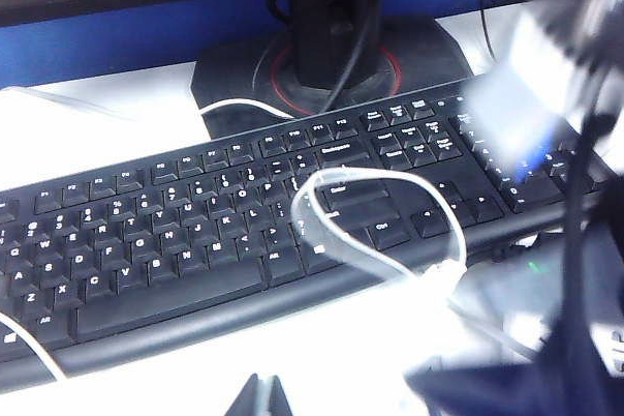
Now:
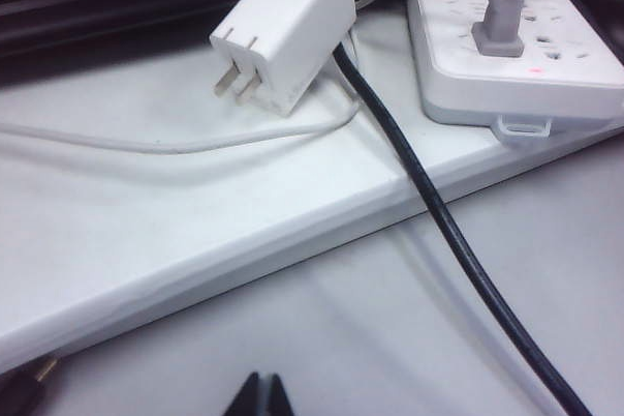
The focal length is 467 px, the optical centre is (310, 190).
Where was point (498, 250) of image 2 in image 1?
out of view
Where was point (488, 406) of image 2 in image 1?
out of view
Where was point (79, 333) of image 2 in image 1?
out of view
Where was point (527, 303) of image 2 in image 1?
out of view
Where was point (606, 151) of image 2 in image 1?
out of view
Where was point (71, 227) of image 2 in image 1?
out of view
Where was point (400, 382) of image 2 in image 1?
out of view
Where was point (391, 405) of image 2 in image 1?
out of view
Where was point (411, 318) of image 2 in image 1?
out of view
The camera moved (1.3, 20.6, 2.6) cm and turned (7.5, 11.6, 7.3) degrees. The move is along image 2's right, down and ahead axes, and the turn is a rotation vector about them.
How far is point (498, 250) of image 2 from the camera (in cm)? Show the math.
In image 1: out of view, so can't triangulate
Depth ≈ 23.8 cm
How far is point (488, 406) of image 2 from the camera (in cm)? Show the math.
In image 1: out of view, so can't triangulate
Depth ≈ 18.6 cm
